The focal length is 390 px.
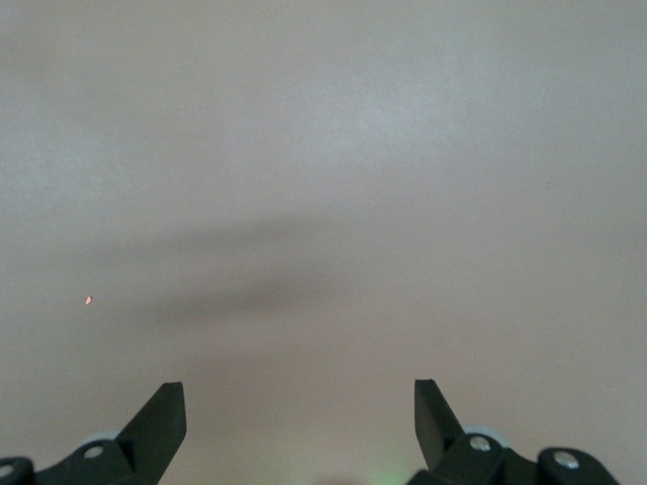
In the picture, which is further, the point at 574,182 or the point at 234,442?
the point at 234,442

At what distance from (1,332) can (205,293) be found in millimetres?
345

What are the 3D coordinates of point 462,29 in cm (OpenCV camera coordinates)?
(19.2, -30.2, 54.6)

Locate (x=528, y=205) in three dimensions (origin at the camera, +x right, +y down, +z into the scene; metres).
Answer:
(0.309, -0.059, 0.595)

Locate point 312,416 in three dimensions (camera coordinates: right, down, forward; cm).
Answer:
(-2.3, 29.5, 66.5)

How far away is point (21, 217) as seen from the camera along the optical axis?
1.963ft

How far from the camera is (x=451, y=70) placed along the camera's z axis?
557 mm

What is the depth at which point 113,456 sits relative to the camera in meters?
0.10

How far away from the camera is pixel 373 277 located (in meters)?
0.62

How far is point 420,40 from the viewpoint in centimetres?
54.9

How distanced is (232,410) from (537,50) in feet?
2.41

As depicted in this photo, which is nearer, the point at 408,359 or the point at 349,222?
the point at 349,222

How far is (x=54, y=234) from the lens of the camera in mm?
604

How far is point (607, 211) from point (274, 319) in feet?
1.79

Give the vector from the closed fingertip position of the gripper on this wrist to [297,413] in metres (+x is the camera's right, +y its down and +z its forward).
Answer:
(-0.037, 0.229, 0.500)

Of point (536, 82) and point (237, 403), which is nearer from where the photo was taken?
point (536, 82)

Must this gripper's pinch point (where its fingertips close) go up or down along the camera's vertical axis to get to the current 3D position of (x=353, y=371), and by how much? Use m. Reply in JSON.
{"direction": "down", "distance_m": 0.152}

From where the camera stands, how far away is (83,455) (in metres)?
0.10

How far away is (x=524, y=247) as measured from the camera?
60.7 cm

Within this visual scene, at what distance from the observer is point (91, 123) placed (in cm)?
57.2

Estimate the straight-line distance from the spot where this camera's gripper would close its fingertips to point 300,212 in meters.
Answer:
0.45

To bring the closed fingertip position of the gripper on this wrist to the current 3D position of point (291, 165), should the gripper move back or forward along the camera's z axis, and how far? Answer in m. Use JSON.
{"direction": "forward", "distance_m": 0.419}

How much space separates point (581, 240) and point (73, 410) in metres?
0.88

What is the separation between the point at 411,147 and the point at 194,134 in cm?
32.1

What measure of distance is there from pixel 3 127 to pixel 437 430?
0.72 metres
